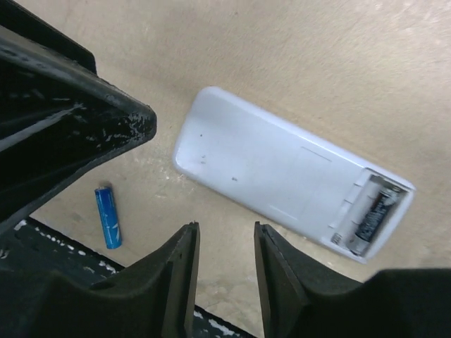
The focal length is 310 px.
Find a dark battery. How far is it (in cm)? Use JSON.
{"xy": [388, 196], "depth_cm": 16.5}
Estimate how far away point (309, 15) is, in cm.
16.7
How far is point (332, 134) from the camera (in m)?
0.178
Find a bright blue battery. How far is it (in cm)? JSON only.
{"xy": [106, 204], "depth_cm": 20.5}
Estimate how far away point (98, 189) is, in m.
0.203
